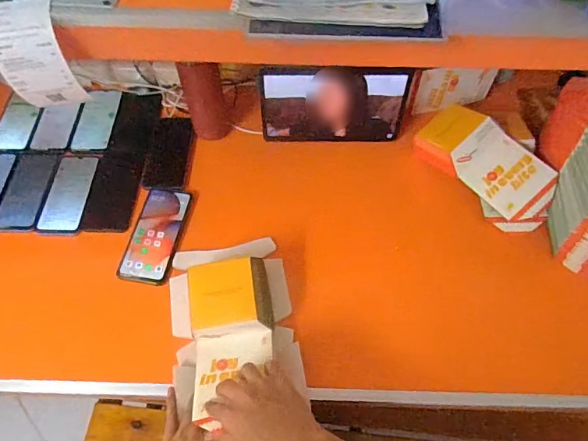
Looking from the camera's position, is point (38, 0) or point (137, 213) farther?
point (137, 213)

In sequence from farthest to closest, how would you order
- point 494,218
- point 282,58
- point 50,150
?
point 50,150 > point 494,218 > point 282,58

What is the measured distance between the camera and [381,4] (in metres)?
0.48

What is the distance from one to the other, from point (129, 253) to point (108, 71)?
15.44 inches

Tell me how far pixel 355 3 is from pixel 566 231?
465 millimetres

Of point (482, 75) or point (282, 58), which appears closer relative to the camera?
point (282, 58)

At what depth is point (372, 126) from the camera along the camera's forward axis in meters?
0.77

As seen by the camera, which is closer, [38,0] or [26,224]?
[38,0]

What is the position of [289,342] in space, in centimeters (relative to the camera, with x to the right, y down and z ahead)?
(-0.6, 17.7, 63.2)

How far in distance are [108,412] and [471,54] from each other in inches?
38.34

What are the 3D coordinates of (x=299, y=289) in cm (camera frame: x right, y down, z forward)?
(1.1, 14.5, 91.3)

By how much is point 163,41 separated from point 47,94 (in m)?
0.16

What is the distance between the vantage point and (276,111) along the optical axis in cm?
77.3

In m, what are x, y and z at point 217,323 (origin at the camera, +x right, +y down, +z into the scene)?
(-0.104, 0.140, 0.591)

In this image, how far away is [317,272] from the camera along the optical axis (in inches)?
36.60

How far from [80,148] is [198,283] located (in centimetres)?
38.7

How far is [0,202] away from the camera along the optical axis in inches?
28.75

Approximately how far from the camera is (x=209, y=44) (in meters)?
0.54

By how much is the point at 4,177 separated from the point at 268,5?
22.49 inches

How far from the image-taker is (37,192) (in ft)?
2.43

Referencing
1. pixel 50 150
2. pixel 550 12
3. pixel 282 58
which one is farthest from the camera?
pixel 50 150

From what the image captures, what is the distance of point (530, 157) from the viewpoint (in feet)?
2.29

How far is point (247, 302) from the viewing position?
58.7 centimetres
